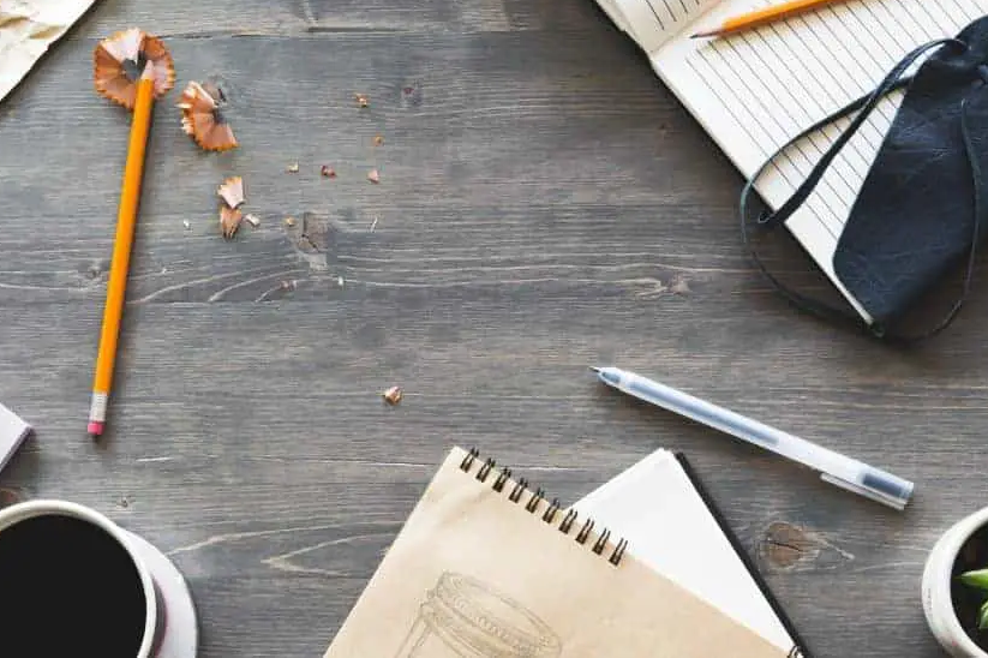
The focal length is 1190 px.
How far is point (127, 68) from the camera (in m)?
0.805
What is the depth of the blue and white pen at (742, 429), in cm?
74.9
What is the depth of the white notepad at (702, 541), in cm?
73.5
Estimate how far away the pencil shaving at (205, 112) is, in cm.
79.4
